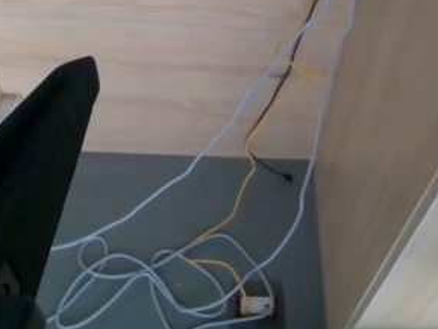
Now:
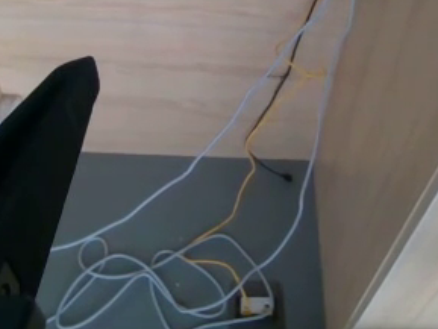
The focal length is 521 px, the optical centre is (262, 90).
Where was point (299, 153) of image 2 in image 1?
[299, 153]
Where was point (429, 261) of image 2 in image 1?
[430, 261]
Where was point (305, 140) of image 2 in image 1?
[305, 139]
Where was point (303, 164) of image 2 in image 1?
[304, 164]
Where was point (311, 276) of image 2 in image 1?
[311, 276]
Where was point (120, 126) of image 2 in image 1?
[121, 126]
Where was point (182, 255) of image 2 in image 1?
[182, 254]
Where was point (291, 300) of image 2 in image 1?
[292, 300]
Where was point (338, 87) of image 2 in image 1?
[339, 86]
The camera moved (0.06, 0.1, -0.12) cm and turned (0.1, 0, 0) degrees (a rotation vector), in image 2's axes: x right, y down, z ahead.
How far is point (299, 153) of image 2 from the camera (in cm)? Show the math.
Same point in image 1: (299, 153)
Lens distortion: small
Without the rotation = (299, 153) rotated by (-0.1, 0, 0) degrees = (299, 154)
Disparity in y = 154 - 153 = 1 px, too small to triangulate
Estimated depth ≈ 133.3 cm
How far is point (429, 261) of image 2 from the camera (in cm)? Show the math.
Same point in image 1: (430, 261)
Lens distortion: small
Without the rotation = (430, 261) rotated by (-0.1, 0, 0) degrees = (430, 262)
Disparity in x = 430 - 429 = 1 px, too small to triangulate
Estimated depth ≈ 67.5 cm
